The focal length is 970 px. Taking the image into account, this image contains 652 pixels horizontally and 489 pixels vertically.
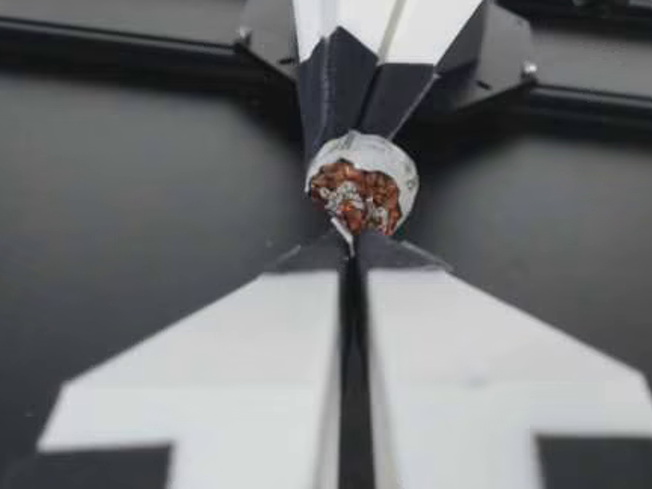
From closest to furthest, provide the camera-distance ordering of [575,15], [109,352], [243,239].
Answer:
[109,352] → [243,239] → [575,15]

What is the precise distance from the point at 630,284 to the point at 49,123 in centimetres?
34.3

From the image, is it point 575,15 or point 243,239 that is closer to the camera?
point 243,239

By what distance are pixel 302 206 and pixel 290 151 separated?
52 mm

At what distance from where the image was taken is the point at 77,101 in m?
0.594

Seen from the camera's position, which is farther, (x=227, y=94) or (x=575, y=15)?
(x=575, y=15)

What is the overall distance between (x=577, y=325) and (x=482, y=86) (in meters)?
0.192

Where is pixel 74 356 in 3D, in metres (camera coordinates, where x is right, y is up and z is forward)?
(-0.111, -0.050, 0.433)

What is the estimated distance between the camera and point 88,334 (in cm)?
44.5

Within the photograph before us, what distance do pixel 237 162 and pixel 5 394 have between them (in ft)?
0.653

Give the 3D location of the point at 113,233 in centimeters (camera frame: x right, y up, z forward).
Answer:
(-10.9, 0.6, 50.0)

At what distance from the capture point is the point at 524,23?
0.665 meters

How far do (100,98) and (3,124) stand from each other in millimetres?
60

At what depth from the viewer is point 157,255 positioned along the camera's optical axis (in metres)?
0.488

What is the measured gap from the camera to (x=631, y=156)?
589mm

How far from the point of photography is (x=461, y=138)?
592mm

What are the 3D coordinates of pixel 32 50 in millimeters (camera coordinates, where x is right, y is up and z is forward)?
(-192, 127, 633)

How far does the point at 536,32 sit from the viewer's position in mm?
711

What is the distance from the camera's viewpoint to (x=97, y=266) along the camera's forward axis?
0.480 m

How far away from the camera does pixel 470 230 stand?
52.1cm

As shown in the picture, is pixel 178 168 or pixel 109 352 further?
pixel 178 168

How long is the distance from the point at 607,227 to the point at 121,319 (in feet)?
0.877

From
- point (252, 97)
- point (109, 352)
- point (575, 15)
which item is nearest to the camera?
point (109, 352)
